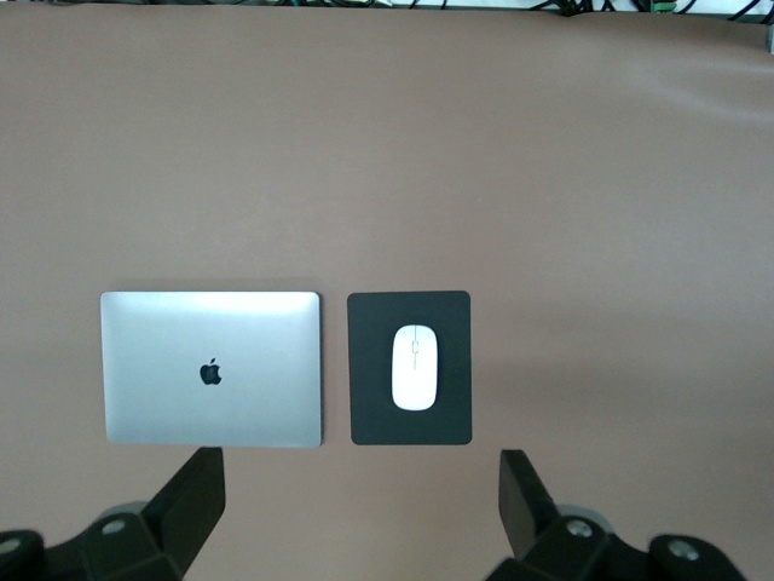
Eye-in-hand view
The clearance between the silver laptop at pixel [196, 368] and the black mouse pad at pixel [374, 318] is 3.8 centimeters.
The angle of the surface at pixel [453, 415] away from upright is 89 degrees.
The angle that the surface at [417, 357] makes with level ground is 2 degrees.
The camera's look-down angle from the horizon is 86 degrees.
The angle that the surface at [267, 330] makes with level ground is 1 degree.
